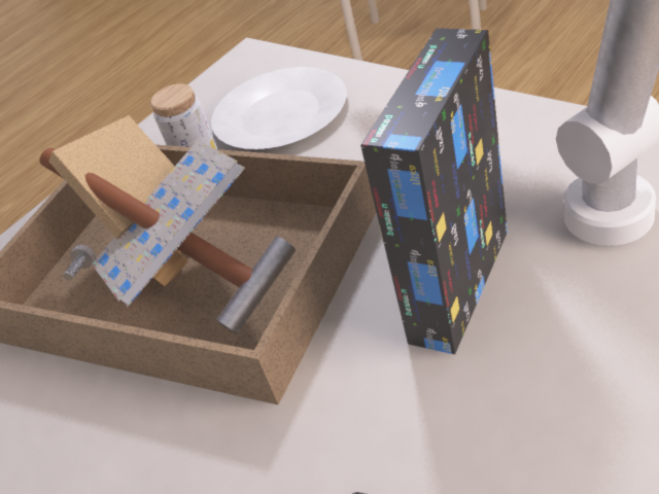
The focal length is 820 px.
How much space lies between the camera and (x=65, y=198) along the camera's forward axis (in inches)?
42.12

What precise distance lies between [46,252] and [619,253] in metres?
0.69

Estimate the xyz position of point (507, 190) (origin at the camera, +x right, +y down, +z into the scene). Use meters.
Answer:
(0.214, -0.068, 0.986)

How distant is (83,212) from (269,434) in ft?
1.53

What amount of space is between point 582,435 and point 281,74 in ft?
2.48

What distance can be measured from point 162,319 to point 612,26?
571 mm

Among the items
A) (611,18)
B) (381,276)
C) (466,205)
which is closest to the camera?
(611,18)

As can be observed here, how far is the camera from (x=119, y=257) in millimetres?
920

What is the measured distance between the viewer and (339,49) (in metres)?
2.85

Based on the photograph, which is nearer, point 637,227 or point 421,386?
point 421,386

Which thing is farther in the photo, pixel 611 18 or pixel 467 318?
pixel 467 318

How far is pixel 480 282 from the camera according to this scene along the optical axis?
0.87m

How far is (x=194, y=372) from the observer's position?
0.85 m

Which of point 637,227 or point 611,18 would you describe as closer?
point 611,18

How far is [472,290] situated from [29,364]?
513 millimetres

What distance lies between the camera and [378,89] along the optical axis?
120.8 cm

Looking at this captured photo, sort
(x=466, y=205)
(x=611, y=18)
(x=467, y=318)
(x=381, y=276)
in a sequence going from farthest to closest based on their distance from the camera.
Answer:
(x=381, y=276)
(x=467, y=318)
(x=466, y=205)
(x=611, y=18)

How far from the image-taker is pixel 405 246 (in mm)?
740

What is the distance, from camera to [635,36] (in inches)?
27.84

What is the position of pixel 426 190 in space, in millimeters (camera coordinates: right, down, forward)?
(81, -47, 681)

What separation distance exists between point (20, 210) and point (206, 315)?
1827 mm

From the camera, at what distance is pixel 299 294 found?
0.84m

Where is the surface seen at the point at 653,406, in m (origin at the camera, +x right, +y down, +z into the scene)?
(0.291, 0.143, 0.736)
